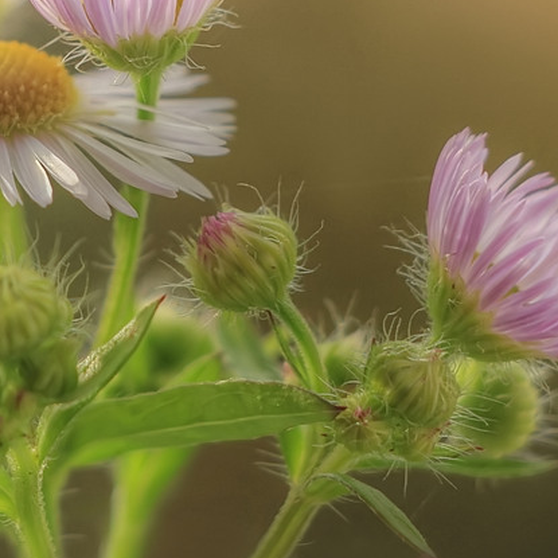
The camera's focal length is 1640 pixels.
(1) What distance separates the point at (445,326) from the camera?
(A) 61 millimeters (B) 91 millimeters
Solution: (A)
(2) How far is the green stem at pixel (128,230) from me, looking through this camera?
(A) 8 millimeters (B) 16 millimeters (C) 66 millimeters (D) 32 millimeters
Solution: (C)
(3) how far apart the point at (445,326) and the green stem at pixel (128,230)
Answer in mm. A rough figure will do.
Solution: 13 millimeters
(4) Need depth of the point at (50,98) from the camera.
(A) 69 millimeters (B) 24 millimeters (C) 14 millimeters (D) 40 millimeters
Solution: (A)
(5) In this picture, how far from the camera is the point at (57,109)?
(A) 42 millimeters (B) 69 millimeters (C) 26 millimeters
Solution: (B)
